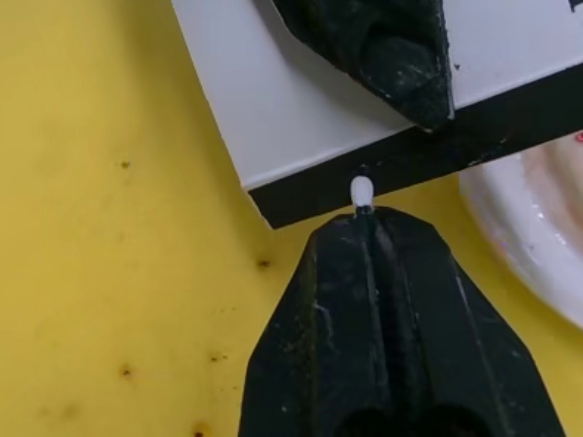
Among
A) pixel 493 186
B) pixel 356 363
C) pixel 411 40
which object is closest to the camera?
pixel 356 363

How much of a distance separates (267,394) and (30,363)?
0.279 ft

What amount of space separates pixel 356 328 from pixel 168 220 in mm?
91

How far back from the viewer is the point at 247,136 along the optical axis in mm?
113

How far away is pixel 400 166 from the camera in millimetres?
106

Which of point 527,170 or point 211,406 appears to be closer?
point 211,406

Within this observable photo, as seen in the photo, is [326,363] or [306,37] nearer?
[326,363]

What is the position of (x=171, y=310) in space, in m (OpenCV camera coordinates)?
(-0.028, 0.022, 0.140)

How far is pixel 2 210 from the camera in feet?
0.464

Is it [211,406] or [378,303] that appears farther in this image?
[211,406]

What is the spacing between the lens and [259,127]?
11.1cm

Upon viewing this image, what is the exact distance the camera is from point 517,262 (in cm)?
15.6

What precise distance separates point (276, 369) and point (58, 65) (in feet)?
0.422

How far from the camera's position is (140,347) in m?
0.135

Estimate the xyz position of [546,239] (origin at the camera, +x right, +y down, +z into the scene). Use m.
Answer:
(0.071, 0.006, 0.158)

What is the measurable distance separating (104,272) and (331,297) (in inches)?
3.35

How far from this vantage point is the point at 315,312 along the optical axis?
70mm

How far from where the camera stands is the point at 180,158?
15.7 cm

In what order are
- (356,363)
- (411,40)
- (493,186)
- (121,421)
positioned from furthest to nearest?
(493,186) > (121,421) > (411,40) > (356,363)

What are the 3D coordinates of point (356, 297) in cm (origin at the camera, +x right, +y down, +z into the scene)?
(0.8, 1.0, 7.1)

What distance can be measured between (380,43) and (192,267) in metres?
0.077

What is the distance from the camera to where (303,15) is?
98 millimetres

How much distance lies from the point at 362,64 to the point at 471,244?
0.294ft
